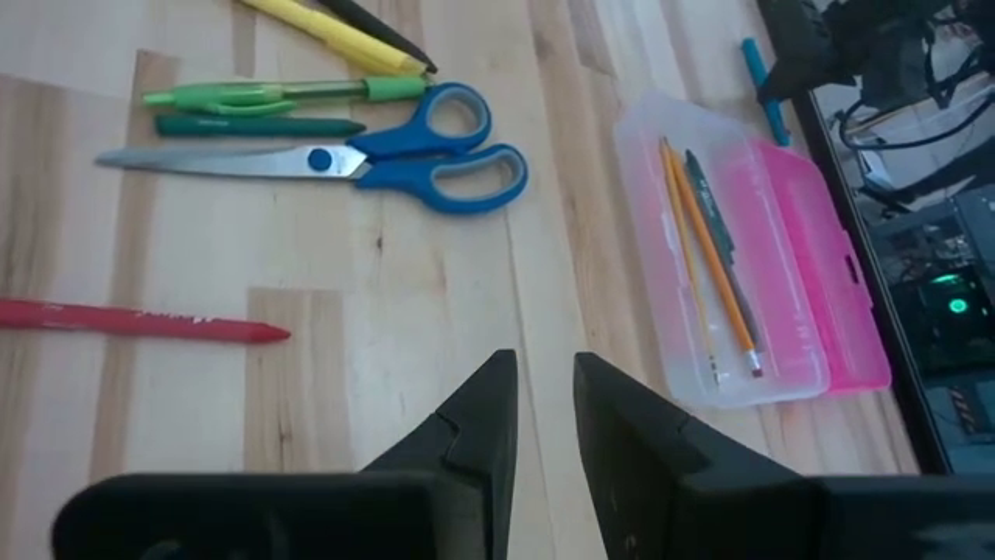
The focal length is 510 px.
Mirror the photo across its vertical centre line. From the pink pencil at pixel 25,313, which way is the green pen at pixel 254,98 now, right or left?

left

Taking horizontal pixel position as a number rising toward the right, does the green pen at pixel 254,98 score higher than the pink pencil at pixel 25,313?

yes

